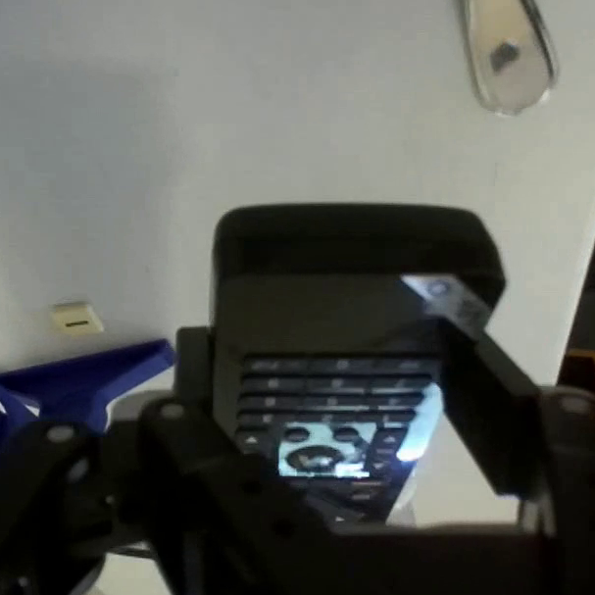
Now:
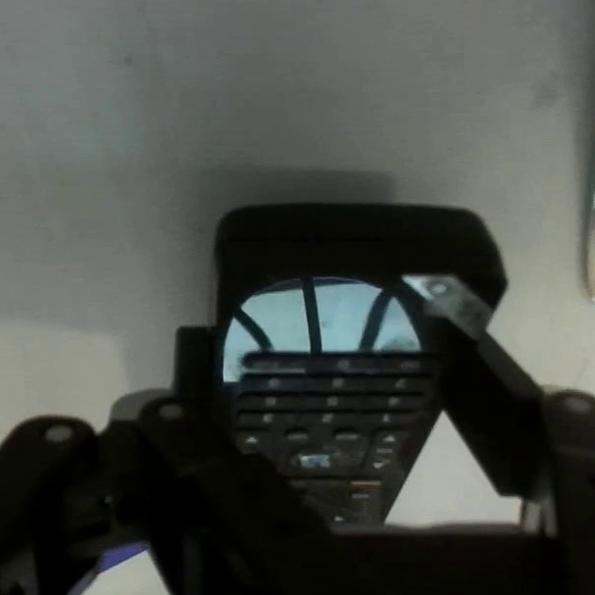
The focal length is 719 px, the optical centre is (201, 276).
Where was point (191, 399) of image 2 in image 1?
on the gripper
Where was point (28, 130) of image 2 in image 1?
[41, 1]
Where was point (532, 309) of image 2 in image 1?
[442, 118]
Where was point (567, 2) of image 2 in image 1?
out of view
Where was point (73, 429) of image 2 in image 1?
on the gripper
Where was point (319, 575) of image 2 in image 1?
on the gripper
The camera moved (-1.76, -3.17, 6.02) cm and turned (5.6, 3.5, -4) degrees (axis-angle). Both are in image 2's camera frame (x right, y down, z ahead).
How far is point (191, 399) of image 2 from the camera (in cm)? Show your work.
Same point in image 1: it moves with the camera, so can't triangulate
Depth ~ 12.9 cm
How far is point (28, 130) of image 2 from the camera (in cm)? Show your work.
Same point in image 1: (41, 1)
Lens distortion: small
Without the rotation = (41, 1) rotated by (-5.6, -3.5, 4) degrees = (17, 64)
Parallax in y = 64 - 130 = -66 px
Pixels from centre = 64 - 276 = -212 px
Depth = (focal length * move down - pixels from centre * move ahead) / parallax = (719 * (-3.17) - (-212) * 6.02) / (-66) = (-2279.23 - (-1276.24)) / (-66) = -1002.99 / (-66) = 15.2 cm
